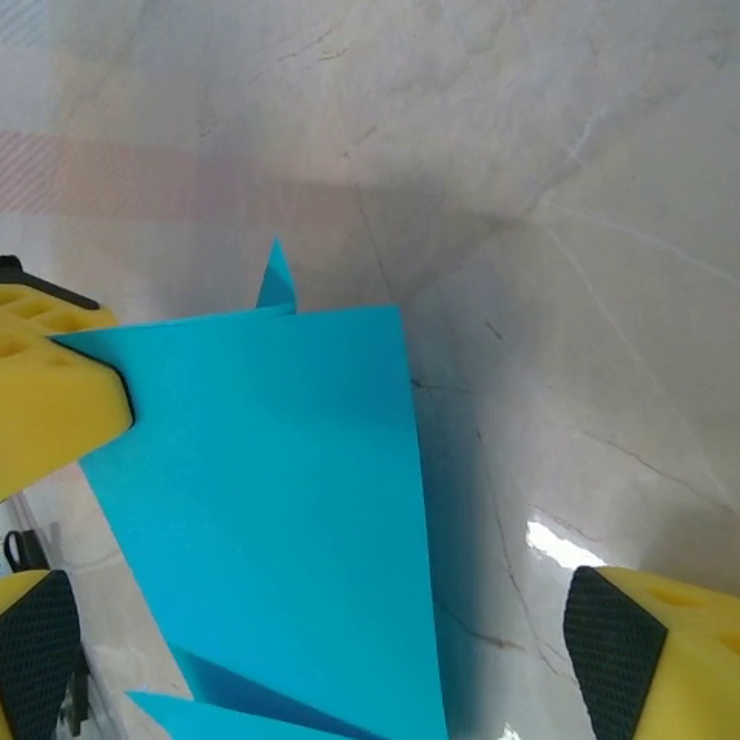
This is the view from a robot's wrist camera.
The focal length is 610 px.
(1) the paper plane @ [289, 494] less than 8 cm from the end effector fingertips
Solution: Yes
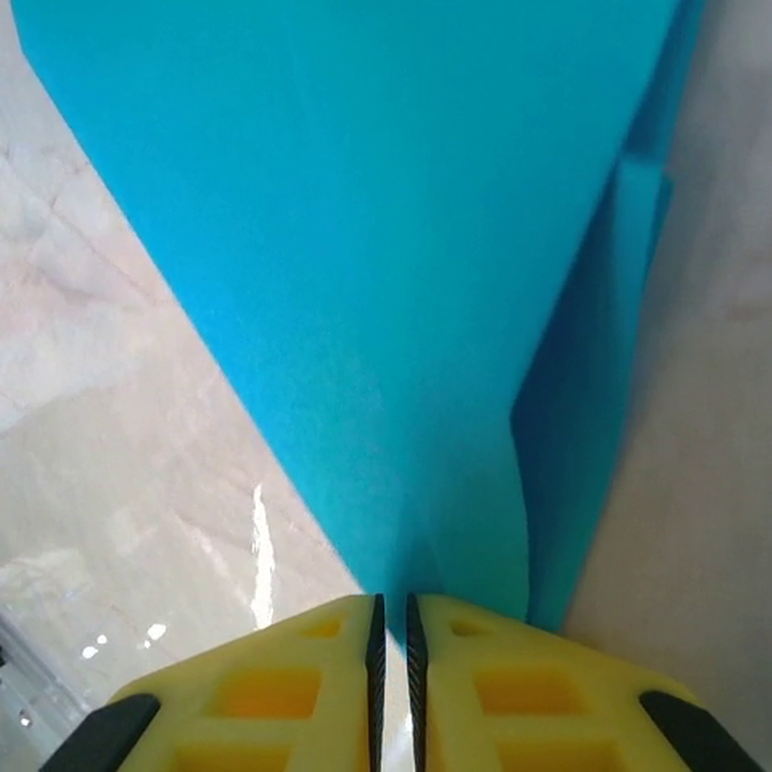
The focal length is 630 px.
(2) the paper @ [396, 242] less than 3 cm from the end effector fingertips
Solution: No
